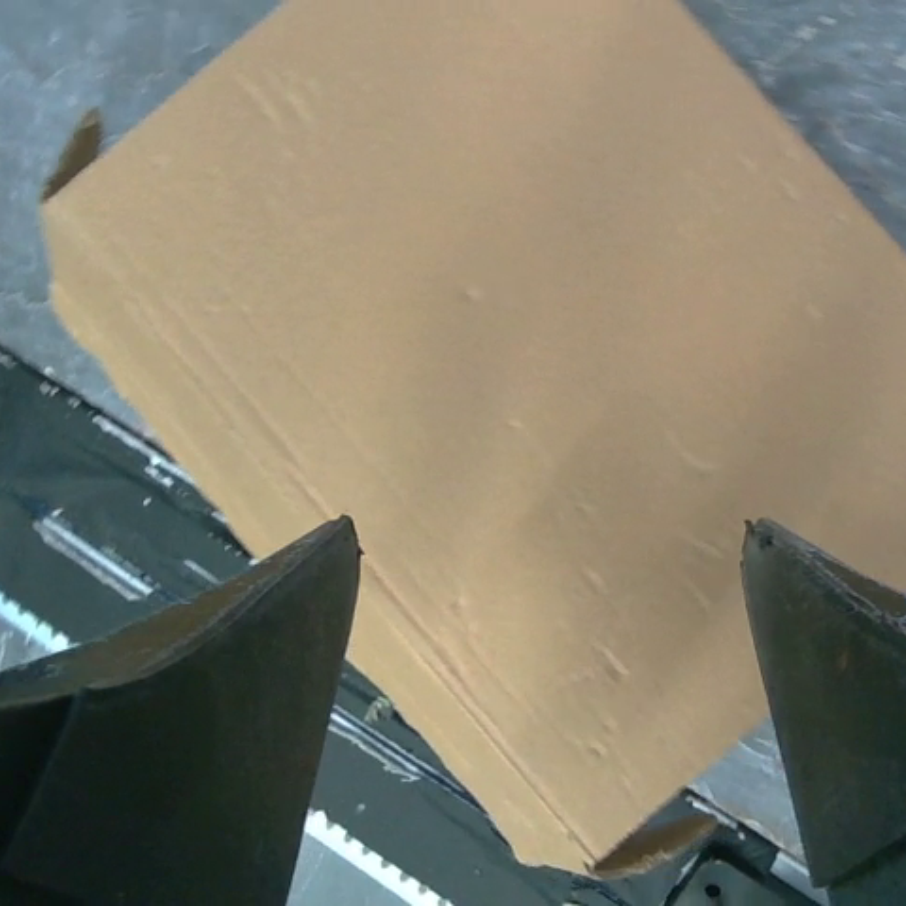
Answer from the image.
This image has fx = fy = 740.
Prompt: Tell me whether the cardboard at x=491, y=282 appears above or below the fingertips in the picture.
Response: above

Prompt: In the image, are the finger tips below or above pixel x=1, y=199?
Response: below

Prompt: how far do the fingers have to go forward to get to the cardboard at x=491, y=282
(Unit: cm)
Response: 9

